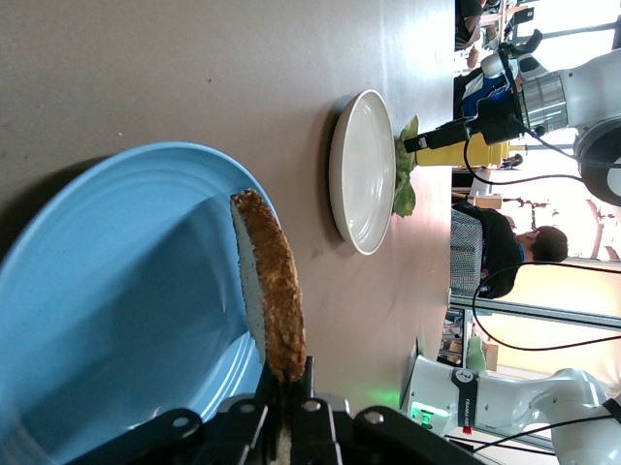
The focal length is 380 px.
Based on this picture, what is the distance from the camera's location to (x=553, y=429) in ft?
2.410

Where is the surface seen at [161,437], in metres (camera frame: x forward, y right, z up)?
(0.102, -0.042, -0.055)

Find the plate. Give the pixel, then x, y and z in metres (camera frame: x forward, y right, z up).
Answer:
(116, 290), at (0.185, -0.097, -0.026)

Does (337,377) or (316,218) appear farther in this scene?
(337,377)

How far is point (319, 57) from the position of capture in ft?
1.237

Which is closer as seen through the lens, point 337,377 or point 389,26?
point 337,377

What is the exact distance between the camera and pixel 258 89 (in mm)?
290

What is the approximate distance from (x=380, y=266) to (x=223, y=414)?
0.515 meters

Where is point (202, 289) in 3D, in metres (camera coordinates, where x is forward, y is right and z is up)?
(0.238, -0.071, -0.033)

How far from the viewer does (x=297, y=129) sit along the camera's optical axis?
0.346m

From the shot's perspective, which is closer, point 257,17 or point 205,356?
point 205,356

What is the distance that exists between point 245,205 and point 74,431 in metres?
0.128

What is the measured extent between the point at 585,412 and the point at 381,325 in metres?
0.446

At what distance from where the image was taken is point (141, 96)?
199mm

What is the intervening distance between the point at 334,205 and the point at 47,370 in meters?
0.301

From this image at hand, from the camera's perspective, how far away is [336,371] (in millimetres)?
471

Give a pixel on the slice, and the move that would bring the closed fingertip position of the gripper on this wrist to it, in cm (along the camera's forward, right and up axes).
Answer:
(269, 286), offset (-3.2, -0.5, 4.5)

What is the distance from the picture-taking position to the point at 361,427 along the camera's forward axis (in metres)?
0.107

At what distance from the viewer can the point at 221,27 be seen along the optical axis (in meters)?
0.248
